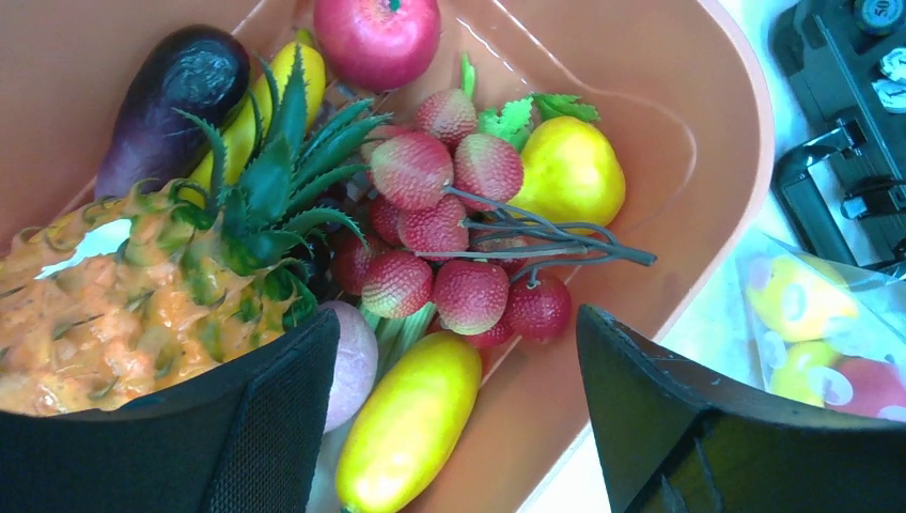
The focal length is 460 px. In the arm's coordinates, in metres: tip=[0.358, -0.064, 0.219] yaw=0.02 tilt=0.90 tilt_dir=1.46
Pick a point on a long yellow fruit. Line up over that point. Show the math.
Long yellow fruit: pixel (411, 422)
Where the gripper would land: (430, 296)
Error right in the image ≈ -0.010 m
Error up in the image ≈ -0.064 m
Image right, in the arm's axes = (cos(yaw), sin(yaw)) = (cos(0.02), sin(0.02)) = (1.000, 0.020)
Image up, in the arm's axes = (-sin(yaw), cos(yaw)) = (-0.020, 1.000)
Move = error right × image right + error up × image up = -0.010 × (1.000, 0.020) + (-0.064) × (-0.020, 1.000) = (-0.009, -0.064) m
Goal = tip + move = (0.358, -0.064) + (-0.009, -0.064) = (0.349, -0.128) m
Distance to move = √((-0.009)² + (-0.064)²) = 0.065 m
Lined up to begin with (within 0.02 m)? 0.065 ≥ 0.02, so no
